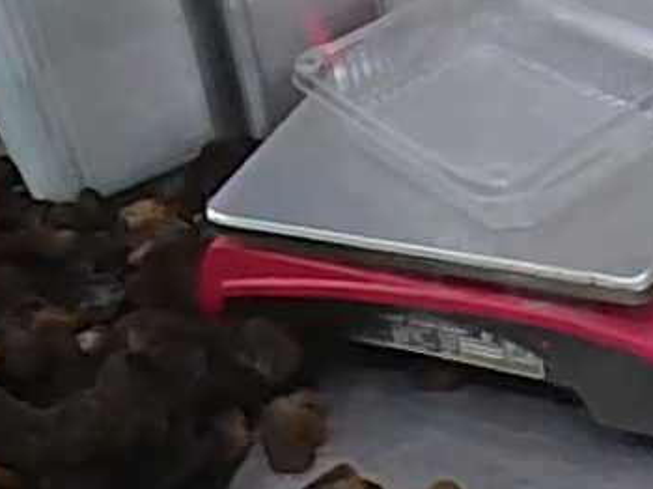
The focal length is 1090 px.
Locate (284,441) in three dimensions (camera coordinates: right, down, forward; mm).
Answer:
(-19, 93, 539)

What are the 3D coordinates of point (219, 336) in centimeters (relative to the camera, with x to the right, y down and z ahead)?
(-5.2, 4.5, 55.4)

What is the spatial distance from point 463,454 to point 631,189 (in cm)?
15.0

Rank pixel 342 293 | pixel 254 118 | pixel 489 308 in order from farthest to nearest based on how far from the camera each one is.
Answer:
pixel 254 118 → pixel 342 293 → pixel 489 308

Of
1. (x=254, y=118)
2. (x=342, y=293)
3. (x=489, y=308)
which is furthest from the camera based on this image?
(x=254, y=118)

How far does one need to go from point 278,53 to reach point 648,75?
28.6 centimetres

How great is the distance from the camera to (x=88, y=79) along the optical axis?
67.1 cm

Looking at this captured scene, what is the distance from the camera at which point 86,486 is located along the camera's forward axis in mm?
480

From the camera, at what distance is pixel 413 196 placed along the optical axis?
1.666ft

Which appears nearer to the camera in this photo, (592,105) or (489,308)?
(489,308)

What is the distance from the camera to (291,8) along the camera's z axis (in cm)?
71.9

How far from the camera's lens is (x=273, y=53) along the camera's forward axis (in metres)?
0.719

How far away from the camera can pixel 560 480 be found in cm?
49.6

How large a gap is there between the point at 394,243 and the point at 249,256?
0.086 m

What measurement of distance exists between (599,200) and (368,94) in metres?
0.155

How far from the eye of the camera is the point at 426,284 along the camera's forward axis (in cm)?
48.6

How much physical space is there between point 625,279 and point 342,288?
142 millimetres

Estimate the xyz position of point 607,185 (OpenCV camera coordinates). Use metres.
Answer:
(0.124, -0.025, 0.471)

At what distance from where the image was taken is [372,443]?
1.783 feet

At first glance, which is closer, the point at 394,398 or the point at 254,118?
the point at 394,398

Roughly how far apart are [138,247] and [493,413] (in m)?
0.224

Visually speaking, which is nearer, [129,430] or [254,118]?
[129,430]

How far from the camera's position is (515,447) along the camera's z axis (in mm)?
516
